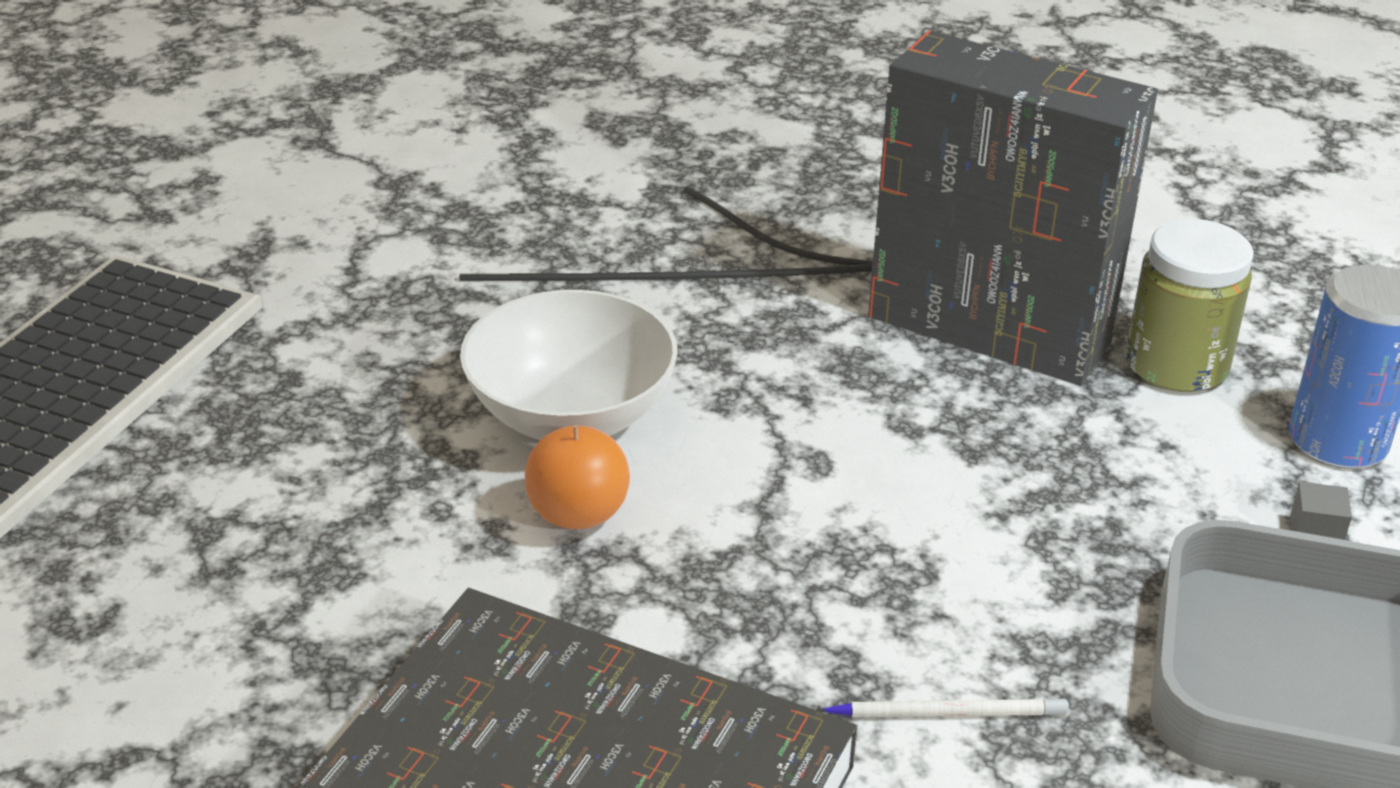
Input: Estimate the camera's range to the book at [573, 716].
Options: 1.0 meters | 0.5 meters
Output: 1.0 meters
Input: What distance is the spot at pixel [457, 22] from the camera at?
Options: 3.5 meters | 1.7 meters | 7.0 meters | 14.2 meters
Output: 1.7 meters
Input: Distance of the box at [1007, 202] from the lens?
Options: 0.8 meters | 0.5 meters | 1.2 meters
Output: 1.2 meters
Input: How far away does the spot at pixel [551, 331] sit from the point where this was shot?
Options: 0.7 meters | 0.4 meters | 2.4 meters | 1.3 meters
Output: 1.3 meters
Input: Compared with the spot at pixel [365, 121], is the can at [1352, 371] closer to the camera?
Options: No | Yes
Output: Yes
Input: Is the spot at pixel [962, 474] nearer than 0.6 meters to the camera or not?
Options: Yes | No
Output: No
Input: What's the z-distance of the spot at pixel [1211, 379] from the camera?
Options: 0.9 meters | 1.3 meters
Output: 1.3 meters
